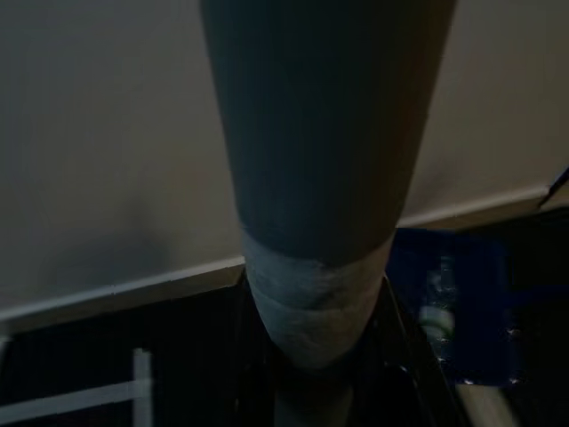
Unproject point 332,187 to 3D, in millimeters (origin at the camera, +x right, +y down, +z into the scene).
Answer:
(6, -4, 52)

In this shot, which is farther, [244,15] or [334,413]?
[334,413]

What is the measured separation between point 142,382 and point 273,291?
64.4cm

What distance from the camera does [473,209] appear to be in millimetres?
723

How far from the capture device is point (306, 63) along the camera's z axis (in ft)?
0.141

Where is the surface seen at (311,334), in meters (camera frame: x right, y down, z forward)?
(0.004, 0.021, 0.062)

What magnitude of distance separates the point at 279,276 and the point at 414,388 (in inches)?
1.14

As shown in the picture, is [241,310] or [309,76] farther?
[241,310]

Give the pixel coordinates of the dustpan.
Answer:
(476, 310)

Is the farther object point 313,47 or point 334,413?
point 334,413

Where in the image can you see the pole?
(320, 223)

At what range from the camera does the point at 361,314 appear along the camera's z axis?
6.3 centimetres

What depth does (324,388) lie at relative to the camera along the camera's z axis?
73 mm

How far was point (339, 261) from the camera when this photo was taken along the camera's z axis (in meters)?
0.054

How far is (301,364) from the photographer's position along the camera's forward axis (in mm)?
68

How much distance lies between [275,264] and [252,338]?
1.6cm

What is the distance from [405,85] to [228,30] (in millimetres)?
23

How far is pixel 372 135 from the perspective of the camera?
4.8 cm

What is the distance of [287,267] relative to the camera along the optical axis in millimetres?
55
